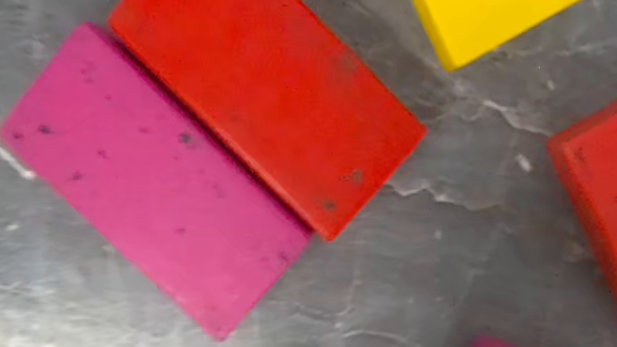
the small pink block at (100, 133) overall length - 60 millimetres
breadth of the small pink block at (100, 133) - 29 millimetres
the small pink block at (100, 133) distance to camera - 125 millimetres
